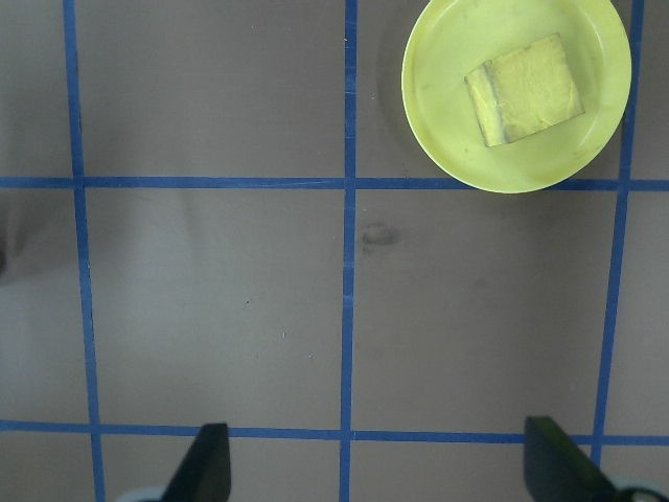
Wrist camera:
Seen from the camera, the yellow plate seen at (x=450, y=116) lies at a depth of 40.8 centimeters.
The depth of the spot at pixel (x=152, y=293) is 44.5 centimeters.
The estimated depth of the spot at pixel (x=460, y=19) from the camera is 39.7 centimeters.
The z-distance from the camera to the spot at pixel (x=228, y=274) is 44.0 centimeters.
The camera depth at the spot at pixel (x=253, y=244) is 43.4 centimeters.
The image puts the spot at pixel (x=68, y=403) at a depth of 46.5 centimeters.
